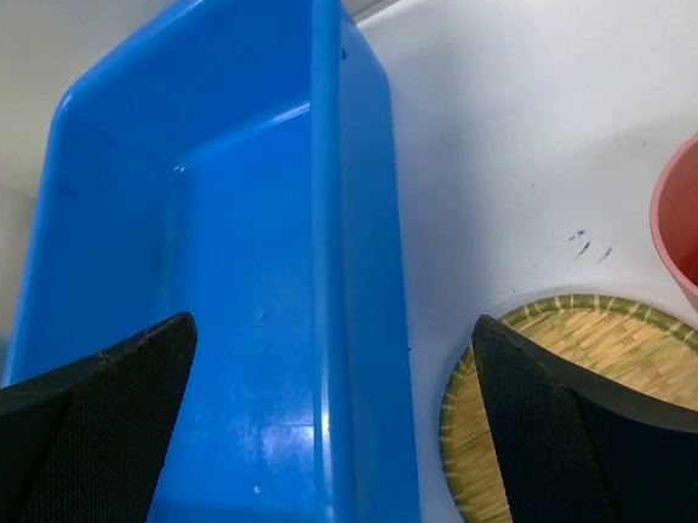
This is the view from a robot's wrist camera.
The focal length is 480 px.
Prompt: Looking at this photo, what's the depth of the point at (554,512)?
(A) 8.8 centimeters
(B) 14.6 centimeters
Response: A

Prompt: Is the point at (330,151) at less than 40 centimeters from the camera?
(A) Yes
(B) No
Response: A

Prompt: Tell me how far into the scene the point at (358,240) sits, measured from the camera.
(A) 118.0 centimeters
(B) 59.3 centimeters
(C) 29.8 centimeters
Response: C

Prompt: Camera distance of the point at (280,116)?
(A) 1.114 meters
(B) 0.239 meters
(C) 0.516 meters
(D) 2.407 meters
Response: C

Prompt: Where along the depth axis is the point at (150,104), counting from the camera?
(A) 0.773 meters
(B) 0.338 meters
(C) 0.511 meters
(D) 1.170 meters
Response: C

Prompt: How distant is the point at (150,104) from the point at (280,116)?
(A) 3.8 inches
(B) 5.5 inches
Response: B

